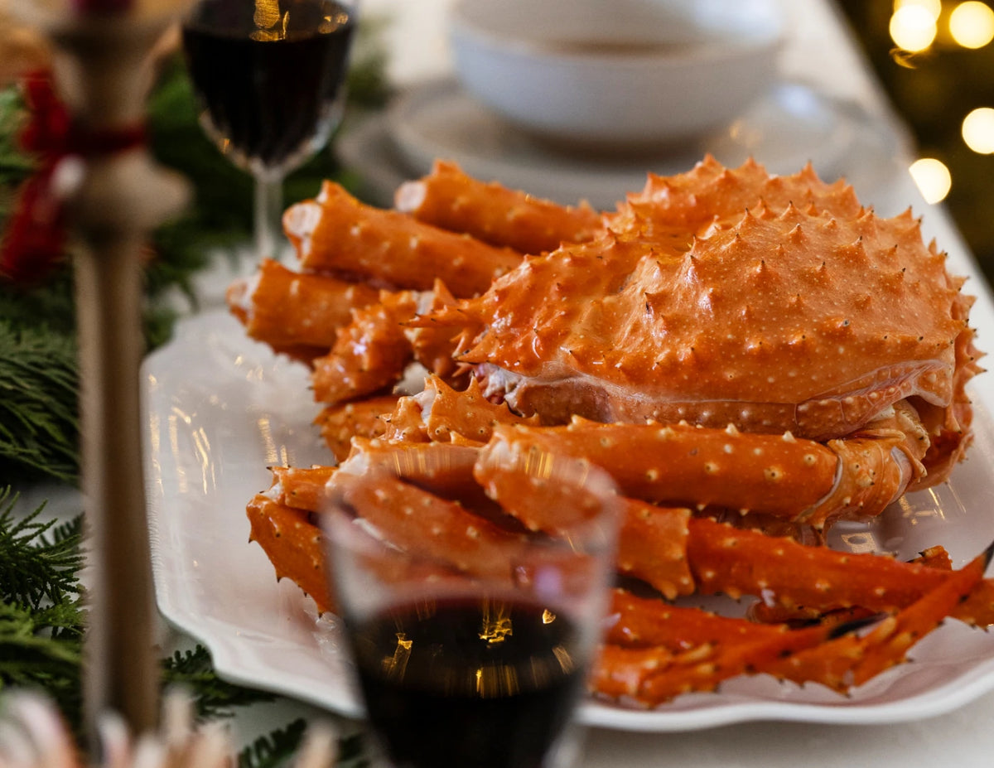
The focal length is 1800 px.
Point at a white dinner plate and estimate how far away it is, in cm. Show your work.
Location: (610, 178)
Endpoints: (336, 147), (904, 142)
Apparent size = sqrt((904 - 336)**2 + (147 - 142)**2) = 568 px
Actual size ~ 29.9 cm
Depth = focal length * actual size / apparent size = 1800 * 29.9 / 568 = 94.8 cm
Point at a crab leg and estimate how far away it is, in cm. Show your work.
Location: (727, 466)
Endpoints: (492, 439), (900, 486)
Apparent size = sqrt((900 - 492)**2 + (486 - 439)**2) = 411 px
Actual size ~ 12.5 cm
Depth = focal length * actual size / apparent size = 1800 * 12.5 / 411 = 54.7 cm
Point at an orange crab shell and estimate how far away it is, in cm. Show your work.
Location: (727, 316)
Endpoints: (465, 316), (966, 303)
Apparent size = sqrt((966 - 465)**2 + (316 - 303)**2) = 501 px
Actual size ~ 15.9 cm
Depth = focal length * actual size / apparent size = 1800 * 15.9 / 501 = 57.1 cm
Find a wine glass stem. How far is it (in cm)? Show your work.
Location: (268, 216)
Endpoints: (267, 258), (269, 176)
Apparent size = sqrt((269 - 267)**2 + (258 - 176)**2) = 82 px
Actual size ~ 3.7 cm
Depth = focal length * actual size / apparent size = 1800 * 3.7 / 82 = 81.2 cm
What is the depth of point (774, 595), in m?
0.535
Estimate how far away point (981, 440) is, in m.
0.652
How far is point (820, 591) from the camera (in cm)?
53.1
